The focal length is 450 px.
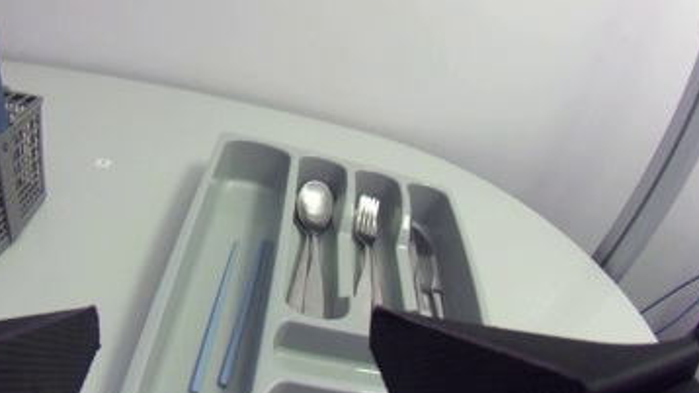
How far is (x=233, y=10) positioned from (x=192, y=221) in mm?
423

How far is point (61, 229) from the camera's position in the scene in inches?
14.30

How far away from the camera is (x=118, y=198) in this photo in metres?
0.430

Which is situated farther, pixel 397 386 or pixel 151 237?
pixel 151 237

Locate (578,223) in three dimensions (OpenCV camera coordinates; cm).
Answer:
(53.1, 5.7, 91.9)

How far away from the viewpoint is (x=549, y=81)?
73.3 cm

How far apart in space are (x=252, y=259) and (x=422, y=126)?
454 millimetres

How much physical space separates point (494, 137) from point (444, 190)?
311 millimetres

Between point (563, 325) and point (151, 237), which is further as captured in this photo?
point (563, 325)

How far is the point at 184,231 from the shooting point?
13.83 inches

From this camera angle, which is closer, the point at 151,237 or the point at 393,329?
the point at 393,329

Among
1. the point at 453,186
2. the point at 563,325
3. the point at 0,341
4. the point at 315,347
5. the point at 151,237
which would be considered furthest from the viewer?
the point at 453,186

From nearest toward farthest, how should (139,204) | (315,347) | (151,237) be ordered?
(315,347) → (151,237) → (139,204)

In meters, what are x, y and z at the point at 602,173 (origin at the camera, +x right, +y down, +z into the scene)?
(0.553, -0.051, 0.846)

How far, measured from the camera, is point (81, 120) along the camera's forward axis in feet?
1.742

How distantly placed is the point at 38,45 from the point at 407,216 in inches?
27.39

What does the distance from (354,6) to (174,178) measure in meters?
0.385

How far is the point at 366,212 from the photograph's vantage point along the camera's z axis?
522 mm

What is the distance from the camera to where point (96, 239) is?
371 mm

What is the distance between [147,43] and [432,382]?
728mm

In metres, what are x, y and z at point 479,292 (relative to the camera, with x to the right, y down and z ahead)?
(0.129, 0.090, 0.413)

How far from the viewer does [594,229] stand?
933 millimetres

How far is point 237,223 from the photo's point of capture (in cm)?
45.7
